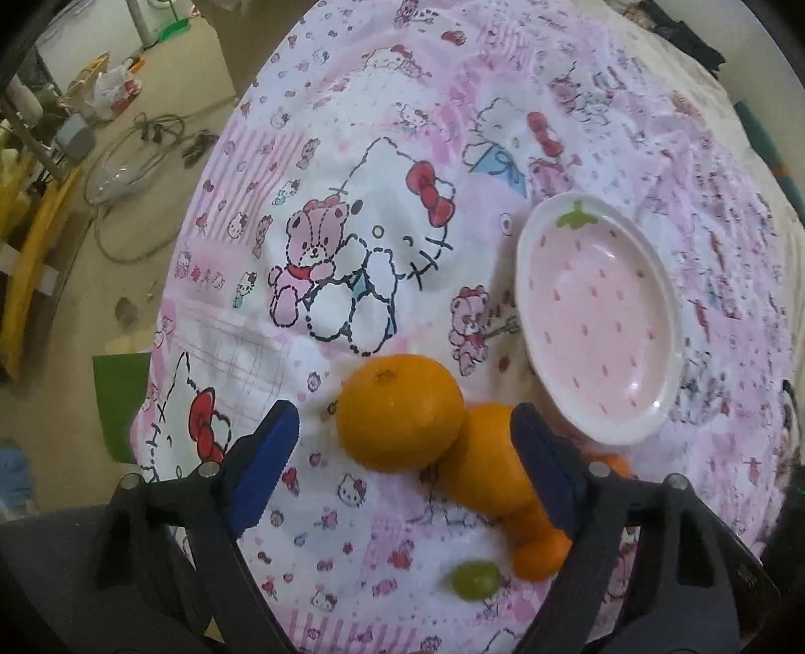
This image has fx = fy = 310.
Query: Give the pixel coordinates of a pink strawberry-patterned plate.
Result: (599,317)
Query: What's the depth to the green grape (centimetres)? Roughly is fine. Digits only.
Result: 13
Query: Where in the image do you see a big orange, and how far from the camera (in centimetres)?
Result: (400,410), 13 cm
